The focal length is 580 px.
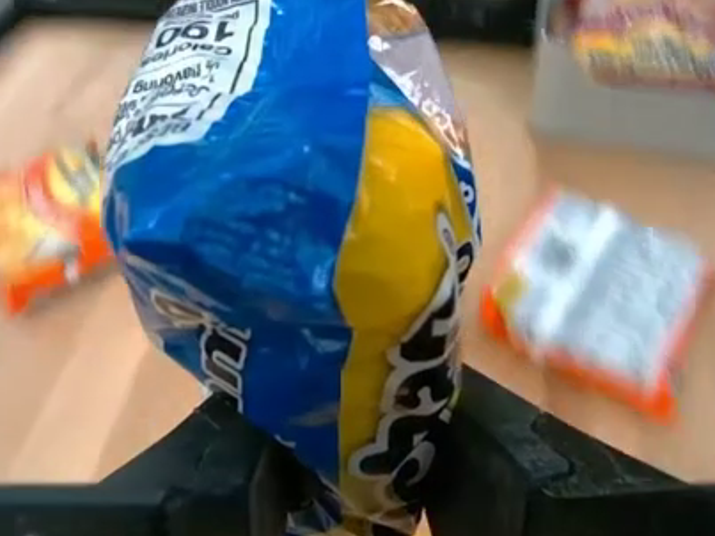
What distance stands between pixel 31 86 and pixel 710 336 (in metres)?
0.58

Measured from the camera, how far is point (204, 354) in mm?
70

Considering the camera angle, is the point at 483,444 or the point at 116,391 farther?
the point at 116,391

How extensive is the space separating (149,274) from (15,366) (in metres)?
0.34

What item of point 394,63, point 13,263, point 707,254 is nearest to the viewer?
point 394,63

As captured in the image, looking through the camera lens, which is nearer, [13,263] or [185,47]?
[185,47]

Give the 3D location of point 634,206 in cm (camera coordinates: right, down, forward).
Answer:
(19.3, -4.3, 42.2)

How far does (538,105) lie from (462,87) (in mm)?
78

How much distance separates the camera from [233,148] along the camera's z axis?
6.1 centimetres

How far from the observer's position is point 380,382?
6.7 cm

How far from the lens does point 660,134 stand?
438 mm

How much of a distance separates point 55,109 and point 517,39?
42.7 cm

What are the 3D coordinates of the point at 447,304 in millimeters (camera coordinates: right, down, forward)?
(10, 4, 66)

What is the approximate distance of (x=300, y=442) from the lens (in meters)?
0.07

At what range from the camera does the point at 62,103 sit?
502 mm

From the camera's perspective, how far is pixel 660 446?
0.31 meters

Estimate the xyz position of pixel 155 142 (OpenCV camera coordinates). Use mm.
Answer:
(-23, -14, 65)

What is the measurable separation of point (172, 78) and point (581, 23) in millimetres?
450

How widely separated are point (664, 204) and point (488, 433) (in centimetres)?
40.9

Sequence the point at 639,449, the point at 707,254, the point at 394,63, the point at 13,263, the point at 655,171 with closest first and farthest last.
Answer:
the point at 394,63
the point at 639,449
the point at 13,263
the point at 707,254
the point at 655,171

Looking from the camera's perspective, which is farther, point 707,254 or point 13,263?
point 707,254

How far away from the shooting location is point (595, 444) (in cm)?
6.8

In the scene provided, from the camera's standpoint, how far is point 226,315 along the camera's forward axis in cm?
6.3
